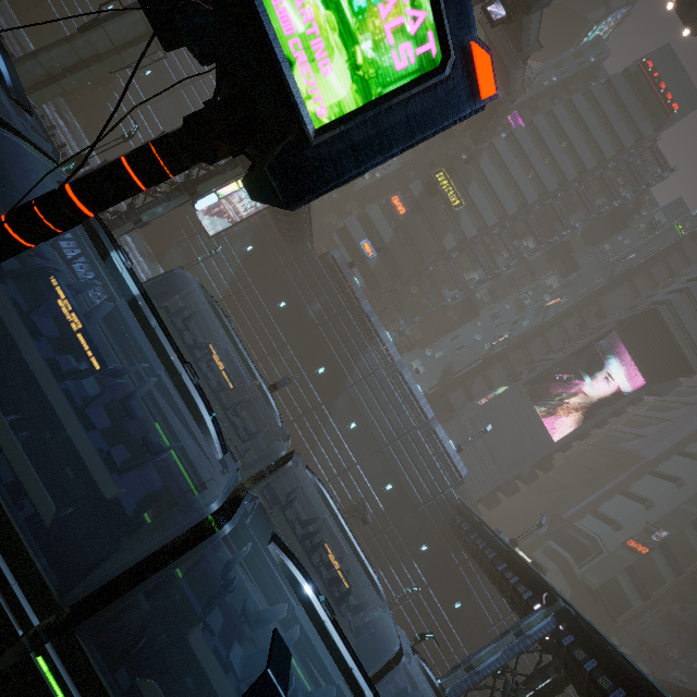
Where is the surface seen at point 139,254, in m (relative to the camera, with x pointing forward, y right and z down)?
(26.11, -15.62, -7.06)

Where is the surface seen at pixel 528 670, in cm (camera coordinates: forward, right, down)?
(3002, 1552, 2772)

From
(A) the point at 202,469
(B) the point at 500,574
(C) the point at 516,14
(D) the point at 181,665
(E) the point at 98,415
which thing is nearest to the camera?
(E) the point at 98,415

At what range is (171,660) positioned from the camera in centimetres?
733

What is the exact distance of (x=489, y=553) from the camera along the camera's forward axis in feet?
76.4

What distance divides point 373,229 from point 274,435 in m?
26.1

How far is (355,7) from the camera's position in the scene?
5.86 feet

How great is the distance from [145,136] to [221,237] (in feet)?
35.7

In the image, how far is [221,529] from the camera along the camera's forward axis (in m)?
6.16

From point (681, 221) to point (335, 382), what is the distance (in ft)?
174

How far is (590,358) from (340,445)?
53.1 m

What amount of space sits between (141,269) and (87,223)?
20290 millimetres

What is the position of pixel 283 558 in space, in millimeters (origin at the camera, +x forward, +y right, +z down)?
(6879, -1279, 4138)

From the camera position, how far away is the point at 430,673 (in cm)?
1352

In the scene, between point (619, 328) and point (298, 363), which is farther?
point (619, 328)

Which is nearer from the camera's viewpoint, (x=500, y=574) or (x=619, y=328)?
(x=500, y=574)

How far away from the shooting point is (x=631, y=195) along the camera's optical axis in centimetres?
4450

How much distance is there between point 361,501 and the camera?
95.9 ft

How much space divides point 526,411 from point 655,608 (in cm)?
4824

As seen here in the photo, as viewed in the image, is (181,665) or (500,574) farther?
(500,574)

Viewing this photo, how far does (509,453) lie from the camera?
42250 millimetres

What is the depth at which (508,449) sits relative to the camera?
1665 inches

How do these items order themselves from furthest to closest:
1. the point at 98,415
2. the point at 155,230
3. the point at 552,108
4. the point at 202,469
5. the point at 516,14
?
the point at 552,108 > the point at 155,230 > the point at 516,14 > the point at 202,469 > the point at 98,415
